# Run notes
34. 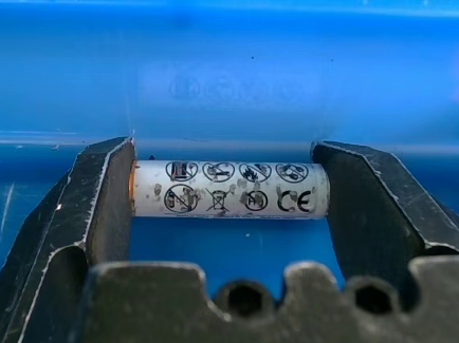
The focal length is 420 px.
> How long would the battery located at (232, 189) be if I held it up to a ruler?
approx. 0.044 meters
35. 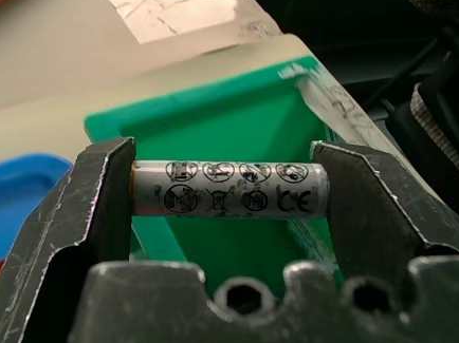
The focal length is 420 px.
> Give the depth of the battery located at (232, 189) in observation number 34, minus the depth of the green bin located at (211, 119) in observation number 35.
-0.099 meters
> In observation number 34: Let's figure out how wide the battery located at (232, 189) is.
approx. 0.013 meters
